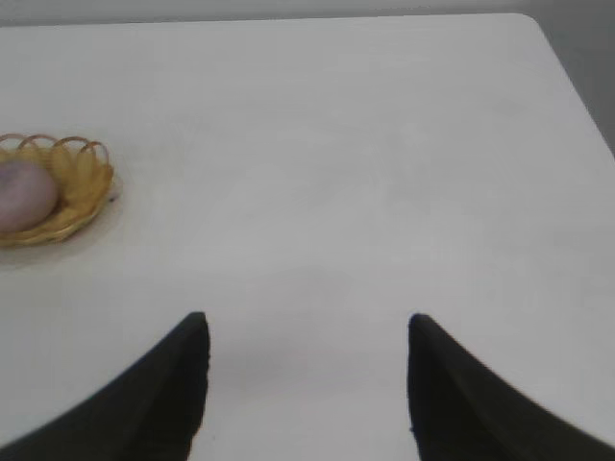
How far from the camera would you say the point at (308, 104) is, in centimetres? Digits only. 52.3
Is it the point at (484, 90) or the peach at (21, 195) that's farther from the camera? point at (484, 90)
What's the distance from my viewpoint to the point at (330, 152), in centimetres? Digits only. 47.7
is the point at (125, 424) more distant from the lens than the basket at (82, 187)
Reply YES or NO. NO
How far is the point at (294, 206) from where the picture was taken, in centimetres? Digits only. 43.2
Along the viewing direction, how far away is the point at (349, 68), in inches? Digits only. 22.3
